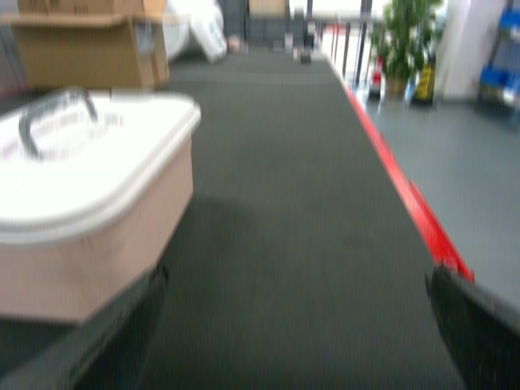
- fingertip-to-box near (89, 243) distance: 0.223 metres
